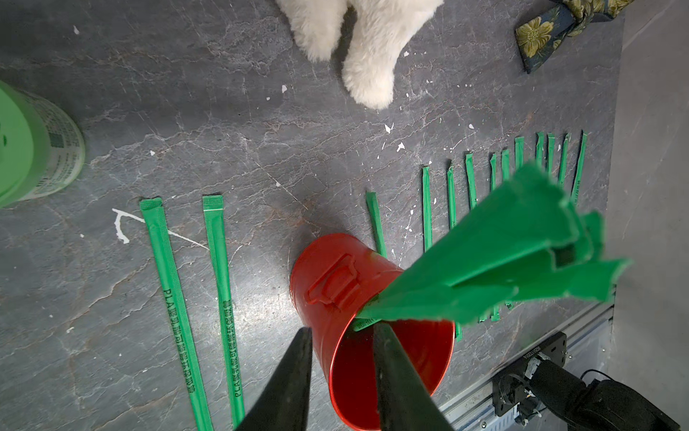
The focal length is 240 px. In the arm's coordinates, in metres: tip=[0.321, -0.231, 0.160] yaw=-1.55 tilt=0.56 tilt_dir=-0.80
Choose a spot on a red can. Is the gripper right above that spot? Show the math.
Red can: pixel (328, 298)
Going straight down, the gripper lands at: (279, 249)
Offset right in the picture ≈ 0.015 m
Offset up in the picture ≈ -0.009 m
Picture right, in the arm's axes = (cos(yaw), sin(yaw)) = (cos(-1.55), sin(-1.55)) = (0.021, -1.000)
Picture up, in the arm's axes = (-sin(yaw), cos(yaw)) = (1.000, 0.021)
Move = offset right × picture right + offset up × picture up = 0.015 × (0.021, -1.000) + (-0.009) × (1.000, 0.021) = (-0.009, -0.015) m
Target = tip + move = (0.321, -0.231) + (-0.009, -0.015) = (0.312, -0.246) m
Distance to move = √((-0.009)² + (-0.015)²) = 0.017 m
Lined up (within 0.02 m)? 0.017 < 0.02, so yes
